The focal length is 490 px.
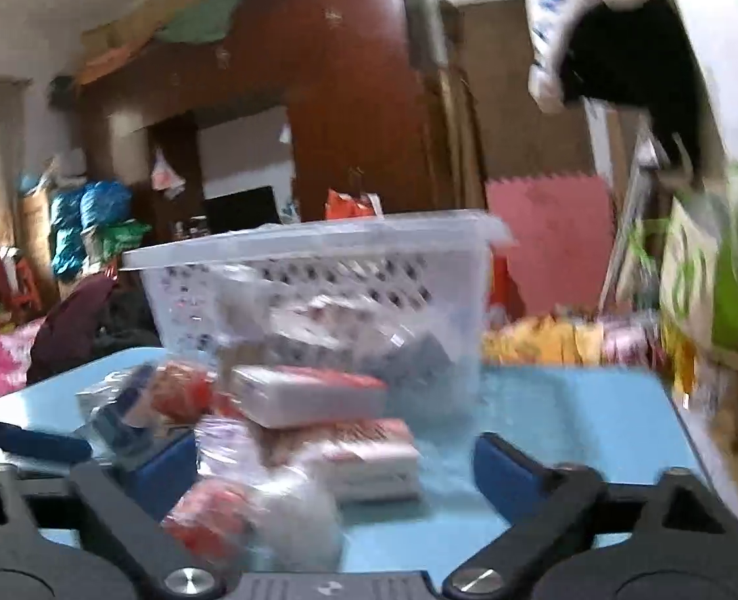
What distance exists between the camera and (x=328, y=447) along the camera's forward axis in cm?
21.9

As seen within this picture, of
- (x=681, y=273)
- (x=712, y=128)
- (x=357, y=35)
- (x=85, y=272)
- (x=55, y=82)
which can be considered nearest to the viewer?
(x=681, y=273)

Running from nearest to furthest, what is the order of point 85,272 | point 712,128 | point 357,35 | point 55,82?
point 712,128 → point 357,35 → point 85,272 → point 55,82

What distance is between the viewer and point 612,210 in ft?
8.132

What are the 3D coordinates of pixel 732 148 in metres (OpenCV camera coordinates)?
(0.824, -0.347, 0.844)

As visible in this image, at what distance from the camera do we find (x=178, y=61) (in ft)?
9.265

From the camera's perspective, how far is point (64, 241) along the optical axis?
9.756ft

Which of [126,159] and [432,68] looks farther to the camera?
[126,159]

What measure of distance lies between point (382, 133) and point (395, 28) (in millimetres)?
587

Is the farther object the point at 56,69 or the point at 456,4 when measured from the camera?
the point at 56,69

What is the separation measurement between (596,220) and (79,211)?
3318mm

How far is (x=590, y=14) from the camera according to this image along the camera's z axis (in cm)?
100.5

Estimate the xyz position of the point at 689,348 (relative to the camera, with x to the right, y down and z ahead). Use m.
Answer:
(0.685, 0.095, 0.883)

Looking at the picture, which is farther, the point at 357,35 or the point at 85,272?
the point at 85,272

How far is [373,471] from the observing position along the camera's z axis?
8.56 inches

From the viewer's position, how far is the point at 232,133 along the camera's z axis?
3314 millimetres

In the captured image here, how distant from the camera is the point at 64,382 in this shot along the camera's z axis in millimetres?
445

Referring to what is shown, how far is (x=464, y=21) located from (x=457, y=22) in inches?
1.94

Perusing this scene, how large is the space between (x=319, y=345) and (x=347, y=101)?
7.946 feet

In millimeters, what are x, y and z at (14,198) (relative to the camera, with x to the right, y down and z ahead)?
(-2740, -836, 3049)

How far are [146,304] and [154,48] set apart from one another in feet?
8.421

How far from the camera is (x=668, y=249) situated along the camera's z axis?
912 millimetres

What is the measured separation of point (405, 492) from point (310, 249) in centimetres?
14.7
